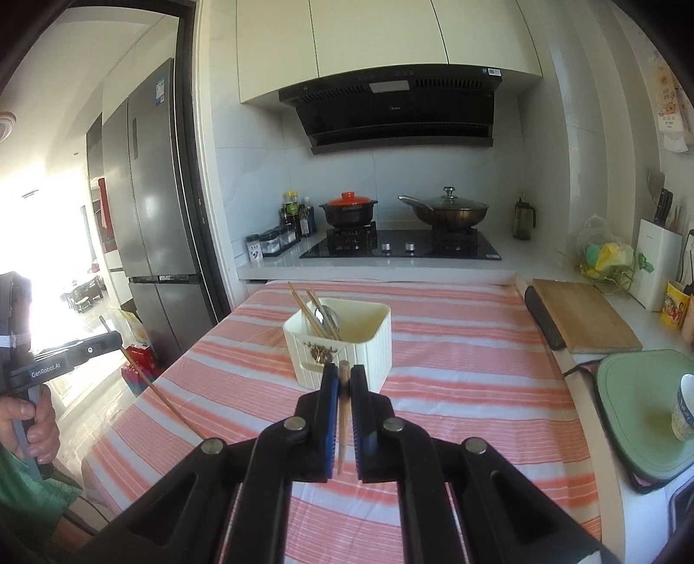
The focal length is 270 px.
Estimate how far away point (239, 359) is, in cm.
56.6
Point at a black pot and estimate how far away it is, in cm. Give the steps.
Position in the image: (352, 210)
Opposite edges: (325, 211), (373, 207)
Span in the image = sqrt((373 - 325)**2 + (211 - 207)**2) = 48 px
True span ~ 20.2 cm
Depth = focal length * true span / span in the image = 270 * 20.2 / 48 = 113.6 cm
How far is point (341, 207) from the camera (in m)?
1.033
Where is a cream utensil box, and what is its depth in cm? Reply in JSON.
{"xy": [365, 322], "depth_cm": 49.7}
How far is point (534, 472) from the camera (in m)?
0.237
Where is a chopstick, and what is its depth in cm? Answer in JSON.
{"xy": [309, 316], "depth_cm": 49.2}
